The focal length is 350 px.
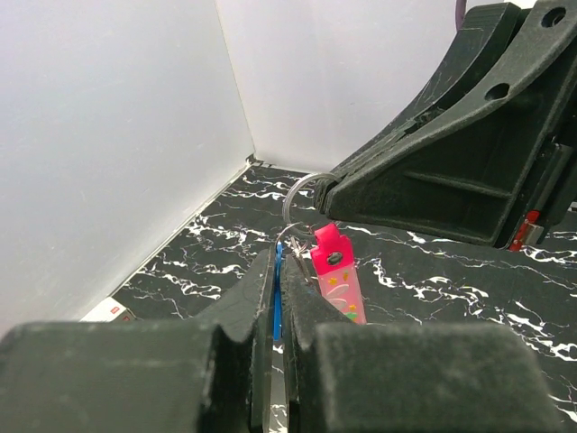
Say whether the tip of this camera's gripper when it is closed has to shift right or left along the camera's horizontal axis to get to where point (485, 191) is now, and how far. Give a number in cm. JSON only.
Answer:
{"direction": "right", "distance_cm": 8.9}

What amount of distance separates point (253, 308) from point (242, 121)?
34.13 inches

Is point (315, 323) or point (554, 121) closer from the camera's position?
point (315, 323)

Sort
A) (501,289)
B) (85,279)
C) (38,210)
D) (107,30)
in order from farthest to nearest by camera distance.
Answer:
(85,279)
(107,30)
(38,210)
(501,289)

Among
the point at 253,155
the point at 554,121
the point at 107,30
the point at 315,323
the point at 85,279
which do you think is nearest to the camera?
the point at 315,323

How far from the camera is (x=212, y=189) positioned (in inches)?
33.34

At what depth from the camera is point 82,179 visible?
1.979ft

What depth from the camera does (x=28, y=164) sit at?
532 millimetres

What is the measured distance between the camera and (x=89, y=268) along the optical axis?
0.637m

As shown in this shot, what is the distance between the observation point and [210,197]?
2.746 feet

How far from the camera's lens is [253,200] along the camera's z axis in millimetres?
791

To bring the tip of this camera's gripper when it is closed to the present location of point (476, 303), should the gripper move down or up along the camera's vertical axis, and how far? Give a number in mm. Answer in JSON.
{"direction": "down", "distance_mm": 97}

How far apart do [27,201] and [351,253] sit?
57.4cm

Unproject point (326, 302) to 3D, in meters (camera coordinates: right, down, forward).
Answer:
(0.012, 0.022, 0.093)

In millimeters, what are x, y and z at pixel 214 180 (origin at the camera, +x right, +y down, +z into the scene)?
(-164, -92, 858)

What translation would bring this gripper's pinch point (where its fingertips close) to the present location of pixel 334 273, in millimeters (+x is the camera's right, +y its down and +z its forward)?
(25, 5, 6)

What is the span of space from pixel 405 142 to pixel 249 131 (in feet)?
2.708

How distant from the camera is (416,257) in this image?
56.4cm

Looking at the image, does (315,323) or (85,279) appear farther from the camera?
(85,279)

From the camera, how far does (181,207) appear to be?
2.590 feet

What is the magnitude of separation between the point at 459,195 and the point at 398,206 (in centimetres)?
3.1

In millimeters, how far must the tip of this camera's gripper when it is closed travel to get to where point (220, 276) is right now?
495

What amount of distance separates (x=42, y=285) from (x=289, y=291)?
62.6 cm

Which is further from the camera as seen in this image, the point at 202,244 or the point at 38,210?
the point at 202,244

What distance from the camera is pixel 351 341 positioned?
0.033m

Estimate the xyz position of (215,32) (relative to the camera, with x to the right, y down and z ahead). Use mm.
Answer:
(-148, -410, 775)

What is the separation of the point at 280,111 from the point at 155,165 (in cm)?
31.4
